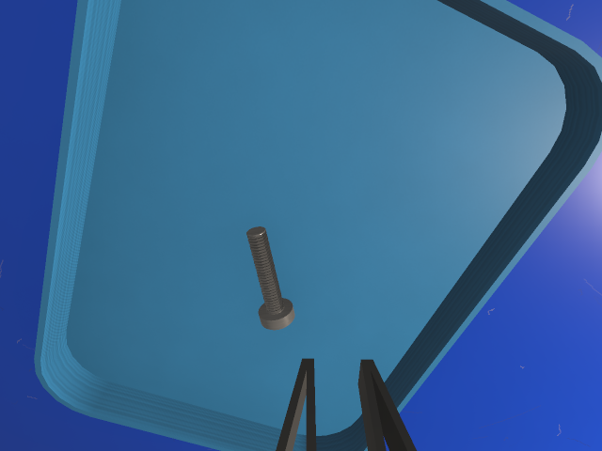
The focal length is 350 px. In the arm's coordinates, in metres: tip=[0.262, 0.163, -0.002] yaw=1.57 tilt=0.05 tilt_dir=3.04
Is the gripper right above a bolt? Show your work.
Bolt: pixel (275, 305)
Spot straight below the gripper: (322, 238)
Error right in the picture ~ -0.024 m
Error up in the picture ~ -0.032 m
Picture right, in the arm's axes = (cos(yaw), sin(yaw)) = (cos(1.57), sin(1.57)) = (0.001, 1.000)
Picture up, in the arm's axes = (-sin(yaw), cos(yaw)) = (-1.000, 0.001)
Move = error right * picture right + error up * picture up = -0.024 * (0.001, 1.000) + (-0.032) * (-1.000, 0.001) = (0.032, -0.024) m
Target = tip + move = (0.262, 0.163) + (0.032, -0.024) = (0.294, 0.139) m
Distance to move = sqrt(0.032**2 + (-0.024)**2) = 0.040 m
Lined up (within 0.02 m)? 0.040 >= 0.02, so no
